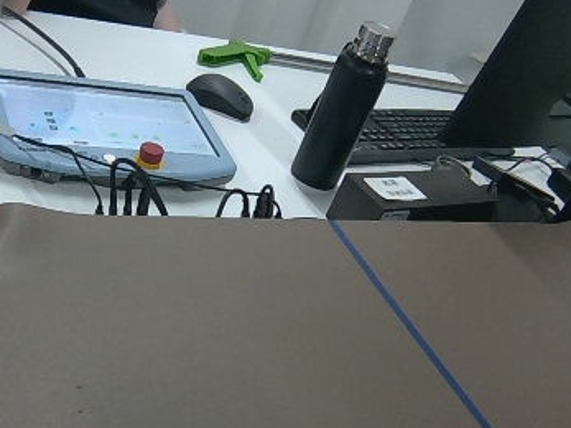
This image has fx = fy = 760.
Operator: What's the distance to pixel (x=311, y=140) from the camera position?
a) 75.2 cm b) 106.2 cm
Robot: b)
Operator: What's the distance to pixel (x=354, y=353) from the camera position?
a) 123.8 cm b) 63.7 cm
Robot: b)
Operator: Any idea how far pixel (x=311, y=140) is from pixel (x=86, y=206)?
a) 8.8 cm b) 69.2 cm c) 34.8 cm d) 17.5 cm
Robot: c)
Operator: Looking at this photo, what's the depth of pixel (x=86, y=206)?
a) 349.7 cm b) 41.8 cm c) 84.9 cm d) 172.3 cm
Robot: c)
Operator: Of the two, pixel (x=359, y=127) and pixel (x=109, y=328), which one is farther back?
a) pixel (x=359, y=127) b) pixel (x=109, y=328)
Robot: a)
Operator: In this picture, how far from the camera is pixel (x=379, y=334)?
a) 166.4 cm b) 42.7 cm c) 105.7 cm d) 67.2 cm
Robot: d)
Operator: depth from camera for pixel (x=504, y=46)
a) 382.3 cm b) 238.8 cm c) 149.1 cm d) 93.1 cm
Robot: d)
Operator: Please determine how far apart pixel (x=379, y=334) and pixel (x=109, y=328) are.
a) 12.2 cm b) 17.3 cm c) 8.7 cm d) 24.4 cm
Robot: d)
